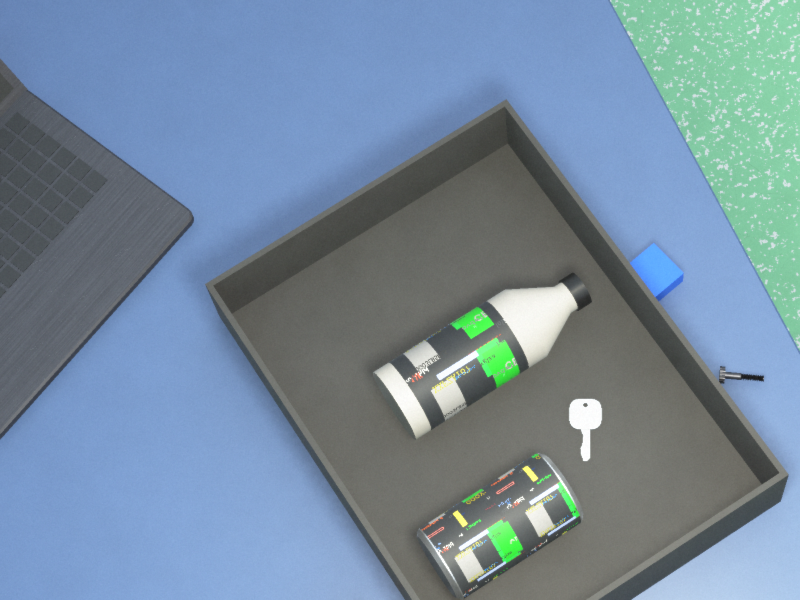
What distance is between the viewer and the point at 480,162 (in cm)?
185.9

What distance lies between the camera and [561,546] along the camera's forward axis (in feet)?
5.662

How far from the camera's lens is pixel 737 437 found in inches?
67.56

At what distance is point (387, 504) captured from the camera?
1751 mm

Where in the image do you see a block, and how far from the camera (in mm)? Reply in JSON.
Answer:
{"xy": [657, 271], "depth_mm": 1791}

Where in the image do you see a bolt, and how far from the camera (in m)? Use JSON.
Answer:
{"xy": [737, 376], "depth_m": 1.759}

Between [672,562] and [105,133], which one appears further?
[105,133]

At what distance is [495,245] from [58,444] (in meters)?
0.410

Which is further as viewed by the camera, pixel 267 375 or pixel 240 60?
pixel 240 60

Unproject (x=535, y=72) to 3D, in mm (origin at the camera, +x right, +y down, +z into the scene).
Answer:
(121, -203, 1890)

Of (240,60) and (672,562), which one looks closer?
(672,562)

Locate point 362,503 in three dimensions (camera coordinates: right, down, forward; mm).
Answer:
(-31, 168, 1753)

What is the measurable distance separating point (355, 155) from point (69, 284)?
10.82 inches

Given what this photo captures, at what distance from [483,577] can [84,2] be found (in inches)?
26.40

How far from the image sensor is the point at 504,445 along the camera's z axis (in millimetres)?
1761

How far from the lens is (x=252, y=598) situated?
1734 mm

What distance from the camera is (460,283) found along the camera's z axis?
71.58 inches

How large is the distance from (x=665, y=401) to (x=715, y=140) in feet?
3.532

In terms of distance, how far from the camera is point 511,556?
5.503ft
